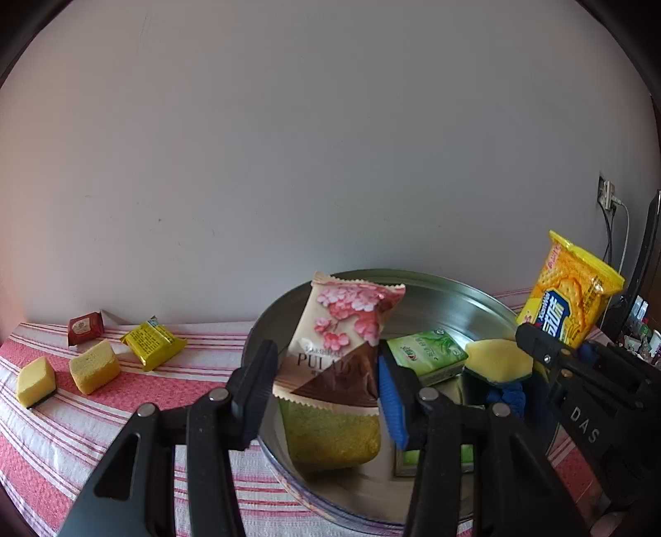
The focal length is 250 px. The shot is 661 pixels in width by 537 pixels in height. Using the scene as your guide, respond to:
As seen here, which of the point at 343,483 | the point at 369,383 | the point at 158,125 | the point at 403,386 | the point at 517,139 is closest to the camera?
the point at 403,386

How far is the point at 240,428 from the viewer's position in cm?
6.8

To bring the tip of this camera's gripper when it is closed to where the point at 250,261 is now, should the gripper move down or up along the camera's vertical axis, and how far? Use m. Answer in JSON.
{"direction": "up", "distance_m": 0.056}

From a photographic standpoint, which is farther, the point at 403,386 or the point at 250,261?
the point at 250,261

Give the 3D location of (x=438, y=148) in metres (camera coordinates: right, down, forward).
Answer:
(0.138, -0.158, 0.252)

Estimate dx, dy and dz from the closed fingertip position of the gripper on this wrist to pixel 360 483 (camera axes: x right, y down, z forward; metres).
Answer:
(0.027, 0.112, 0.008)

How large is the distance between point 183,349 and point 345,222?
0.240m

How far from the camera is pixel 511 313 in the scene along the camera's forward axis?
8.53 inches

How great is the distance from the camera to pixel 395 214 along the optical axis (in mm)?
286

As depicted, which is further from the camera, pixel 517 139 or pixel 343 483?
pixel 517 139

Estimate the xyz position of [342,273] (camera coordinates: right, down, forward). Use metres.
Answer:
(0.021, -0.008, 0.288)

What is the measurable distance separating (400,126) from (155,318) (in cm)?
38.9

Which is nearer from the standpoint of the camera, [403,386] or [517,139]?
[403,386]

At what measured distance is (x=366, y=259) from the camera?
308 millimetres

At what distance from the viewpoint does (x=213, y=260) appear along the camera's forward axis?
279 mm

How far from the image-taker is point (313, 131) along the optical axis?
0.230 metres

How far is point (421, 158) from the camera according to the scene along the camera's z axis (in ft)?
0.841

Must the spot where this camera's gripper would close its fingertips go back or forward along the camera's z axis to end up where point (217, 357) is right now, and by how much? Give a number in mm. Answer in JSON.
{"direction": "forward", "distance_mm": 120}

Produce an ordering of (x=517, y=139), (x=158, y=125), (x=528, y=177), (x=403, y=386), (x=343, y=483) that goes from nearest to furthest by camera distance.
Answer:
(x=403, y=386) < (x=343, y=483) < (x=158, y=125) < (x=517, y=139) < (x=528, y=177)

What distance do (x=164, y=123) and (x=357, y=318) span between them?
27.8cm

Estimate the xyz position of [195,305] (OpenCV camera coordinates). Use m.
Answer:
(-0.168, 0.032, 0.300)

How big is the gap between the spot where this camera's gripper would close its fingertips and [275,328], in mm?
106

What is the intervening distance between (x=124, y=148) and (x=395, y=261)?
36.9 centimetres

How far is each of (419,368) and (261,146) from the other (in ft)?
0.865

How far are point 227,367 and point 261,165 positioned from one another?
8.44 inches

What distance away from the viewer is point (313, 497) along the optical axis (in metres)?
0.084

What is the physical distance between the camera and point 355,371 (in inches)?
4.19
